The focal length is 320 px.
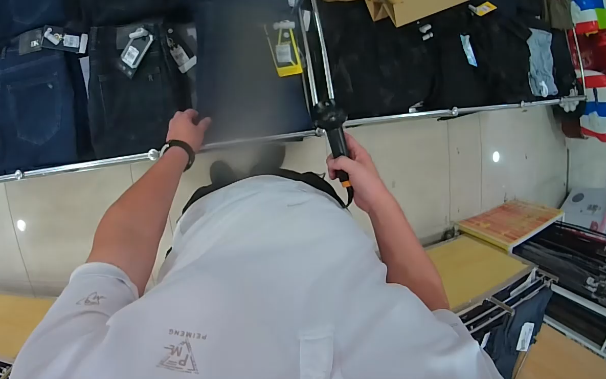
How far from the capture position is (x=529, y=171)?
7.458 ft

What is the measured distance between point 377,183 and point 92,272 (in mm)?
436

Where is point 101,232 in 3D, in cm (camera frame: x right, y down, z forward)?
(-25.2, 6.3, 34.1)

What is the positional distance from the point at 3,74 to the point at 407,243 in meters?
0.982

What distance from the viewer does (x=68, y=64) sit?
0.545 meters

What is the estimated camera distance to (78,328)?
0.182m

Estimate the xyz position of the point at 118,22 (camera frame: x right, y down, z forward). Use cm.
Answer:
(-42.0, -38.8, 56.7)

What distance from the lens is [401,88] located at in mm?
782

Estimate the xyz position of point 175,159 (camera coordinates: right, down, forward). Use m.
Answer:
(-0.224, -0.051, 0.521)

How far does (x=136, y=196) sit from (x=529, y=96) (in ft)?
4.200

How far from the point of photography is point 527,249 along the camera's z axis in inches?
54.49

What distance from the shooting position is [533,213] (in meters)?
1.681

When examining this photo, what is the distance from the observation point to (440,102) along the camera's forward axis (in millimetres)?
843

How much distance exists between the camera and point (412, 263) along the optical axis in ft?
1.549

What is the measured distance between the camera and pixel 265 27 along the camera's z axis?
600 mm
